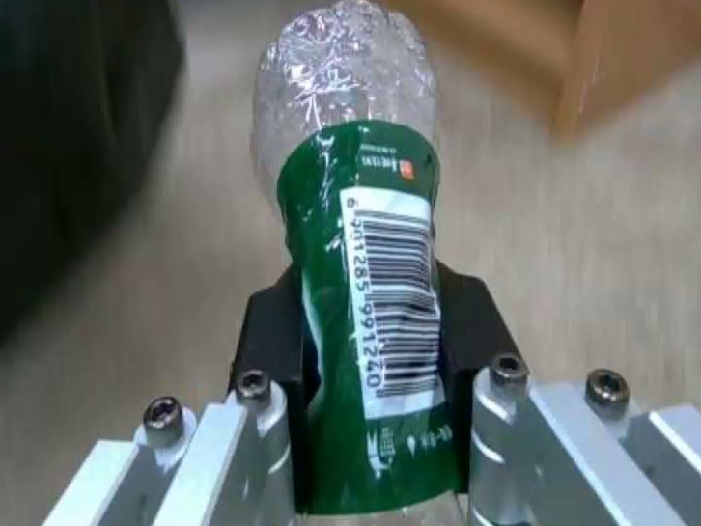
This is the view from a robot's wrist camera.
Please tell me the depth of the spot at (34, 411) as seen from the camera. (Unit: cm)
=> Around 34.0 cm.
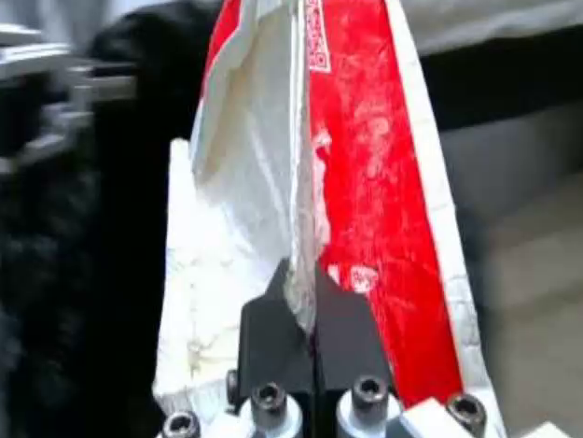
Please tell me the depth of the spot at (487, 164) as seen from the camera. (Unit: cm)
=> Around 83.6 cm.
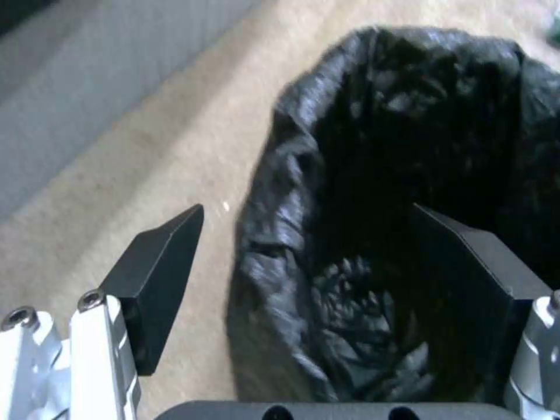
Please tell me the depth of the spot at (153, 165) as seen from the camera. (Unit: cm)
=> Around 43.4 cm.
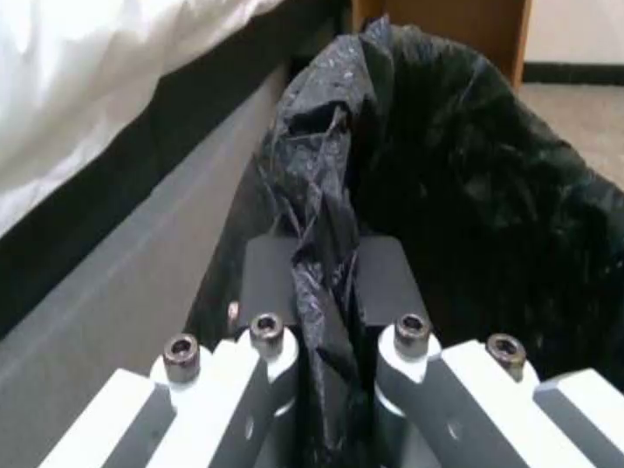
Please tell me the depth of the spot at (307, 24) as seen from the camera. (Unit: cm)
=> Around 100.9 cm.
